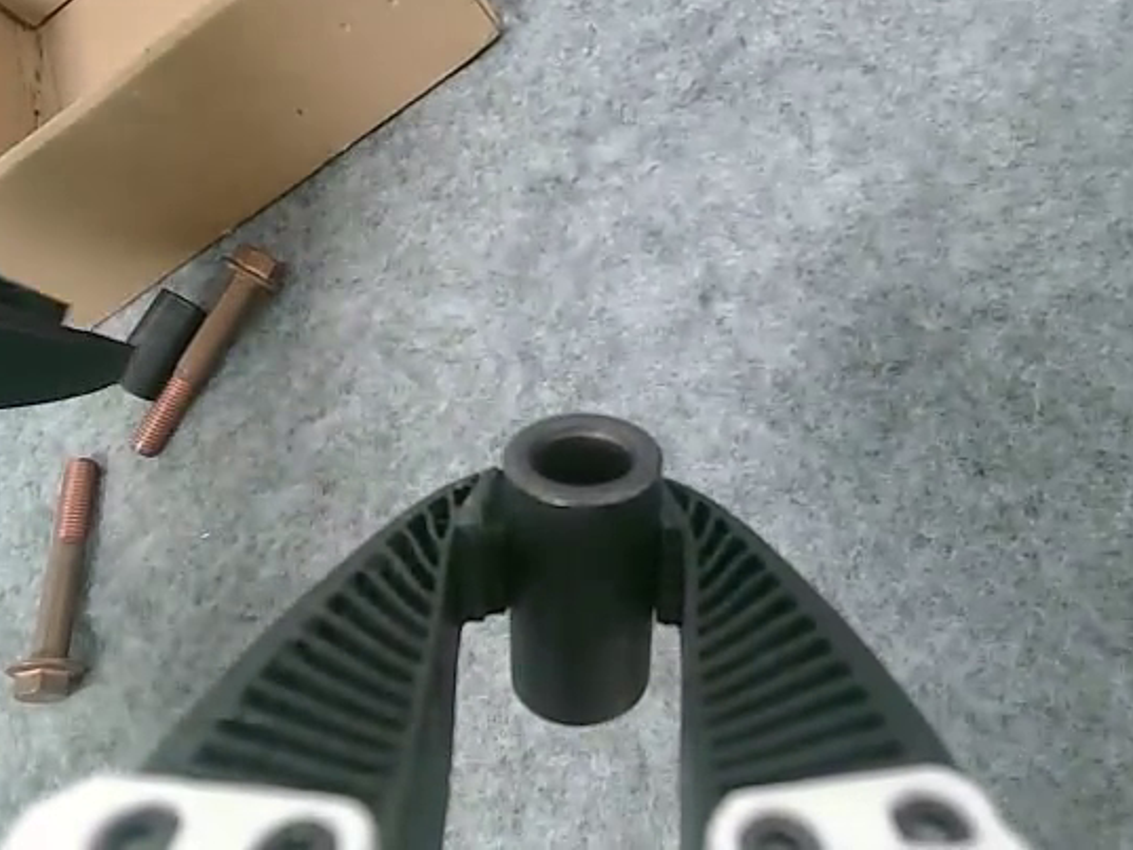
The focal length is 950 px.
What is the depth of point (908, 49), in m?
0.263
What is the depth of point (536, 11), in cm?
32.1
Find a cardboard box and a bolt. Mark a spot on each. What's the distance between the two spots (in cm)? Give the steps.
Cardboard box: at (114, 131), depth ≈ 28.3 cm
Bolt: at (256, 275), depth ≈ 30.6 cm
Difference in the image plane ≈ 5.2 cm
Depth difference = 30.6 - 28.3 = 2.3 cm
Total distance = √(difference in the image plane² + depth difference²) = √(5.2² + 2.3²) = 5.7 cm
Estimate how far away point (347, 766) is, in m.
0.080
